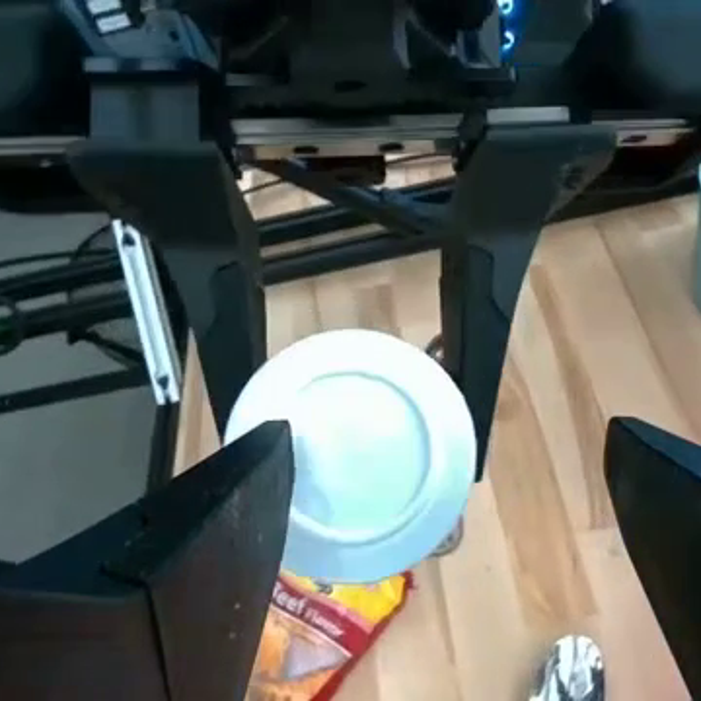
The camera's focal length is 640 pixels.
forward reach from fingertips to the round white lid located at (368,400) (centimeters): 0.7
the round white lid located at (368,400) alignment move from the gripper axis (centimeters; use signs: + is right and up): [-1.7, 0.7]
